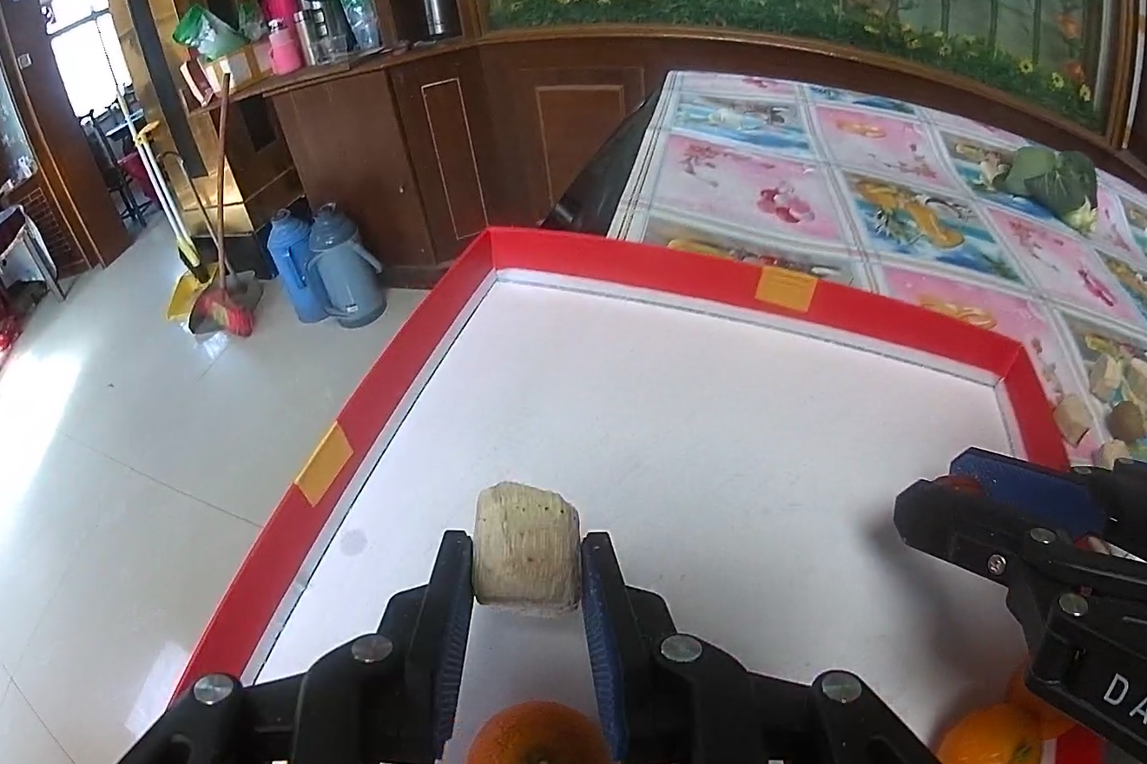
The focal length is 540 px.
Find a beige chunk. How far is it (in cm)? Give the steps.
Pixel: (524, 527)
Edges: (527, 485), (527, 612)
Size in pixels = 612 - 485 = 127 px
Actual size ≈ 2.8 cm
Distance = focal length · actual size / size in pixels = 540 · 2.8 / 127 = 11.9 cm
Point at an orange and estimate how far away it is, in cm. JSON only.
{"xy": [539, 759], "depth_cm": 9.2}
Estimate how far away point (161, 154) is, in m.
1.505
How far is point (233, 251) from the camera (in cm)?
175.0
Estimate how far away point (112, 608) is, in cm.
96.7
